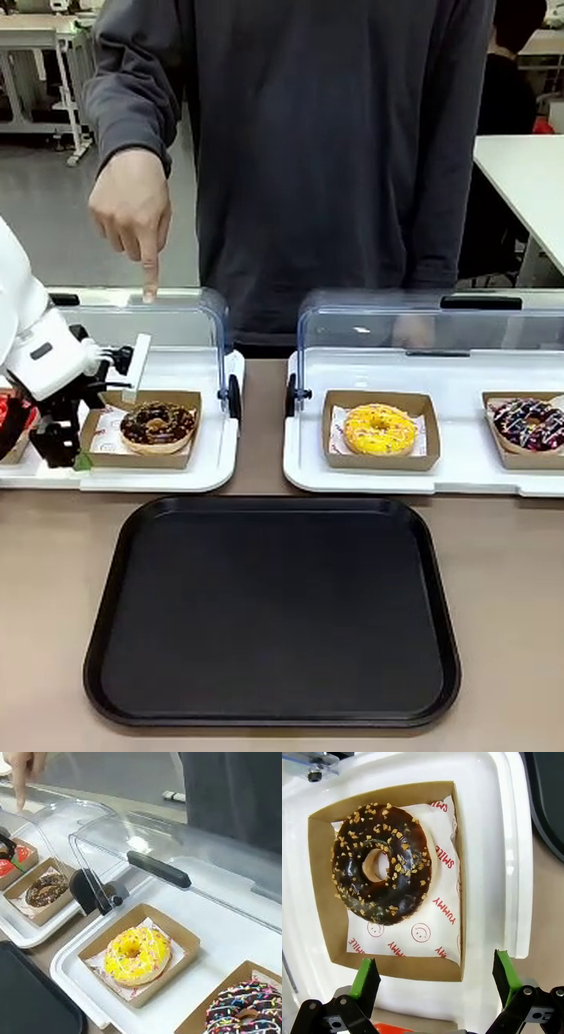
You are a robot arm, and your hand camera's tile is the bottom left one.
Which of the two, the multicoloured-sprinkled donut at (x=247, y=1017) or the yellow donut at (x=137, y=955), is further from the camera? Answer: Looks like the yellow donut.
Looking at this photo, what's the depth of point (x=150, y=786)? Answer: I'd estimate 286.6 centimetres.
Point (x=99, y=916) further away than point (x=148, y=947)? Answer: Yep.
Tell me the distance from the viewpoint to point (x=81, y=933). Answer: Its depth is about 68.5 centimetres.
